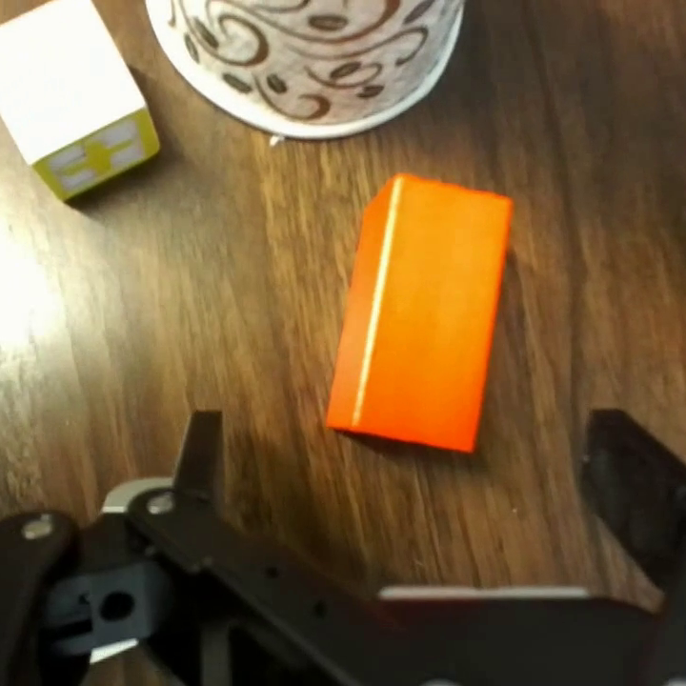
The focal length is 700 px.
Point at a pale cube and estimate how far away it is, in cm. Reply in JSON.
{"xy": [72, 95], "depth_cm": 15.1}
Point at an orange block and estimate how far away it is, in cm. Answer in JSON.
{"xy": [425, 314], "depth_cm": 15.3}
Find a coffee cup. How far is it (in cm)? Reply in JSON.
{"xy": [314, 57], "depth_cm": 15.1}
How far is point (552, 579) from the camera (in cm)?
18.3
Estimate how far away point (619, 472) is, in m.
0.15
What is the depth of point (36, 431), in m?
0.17
